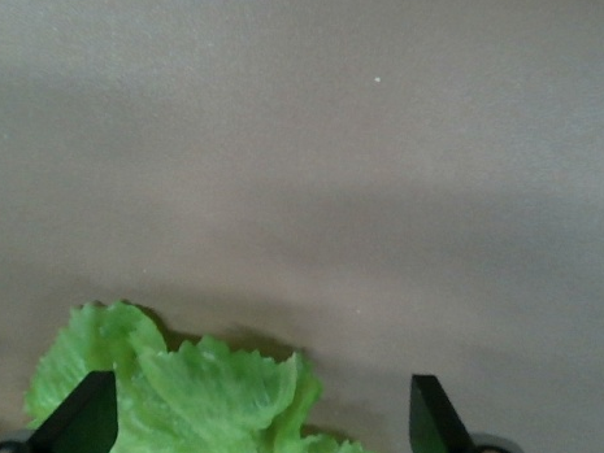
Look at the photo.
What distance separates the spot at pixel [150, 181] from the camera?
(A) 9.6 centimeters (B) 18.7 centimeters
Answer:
(B)
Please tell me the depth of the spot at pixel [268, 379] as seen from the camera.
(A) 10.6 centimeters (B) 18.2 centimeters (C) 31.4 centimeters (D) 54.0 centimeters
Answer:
(B)
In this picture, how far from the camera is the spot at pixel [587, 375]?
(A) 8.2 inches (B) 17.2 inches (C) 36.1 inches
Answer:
(A)
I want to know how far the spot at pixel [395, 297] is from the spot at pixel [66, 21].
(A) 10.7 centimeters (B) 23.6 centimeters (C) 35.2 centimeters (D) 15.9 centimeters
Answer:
(D)
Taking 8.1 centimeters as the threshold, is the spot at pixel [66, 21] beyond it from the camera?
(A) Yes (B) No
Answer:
(A)
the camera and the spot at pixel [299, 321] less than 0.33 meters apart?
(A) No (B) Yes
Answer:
(B)
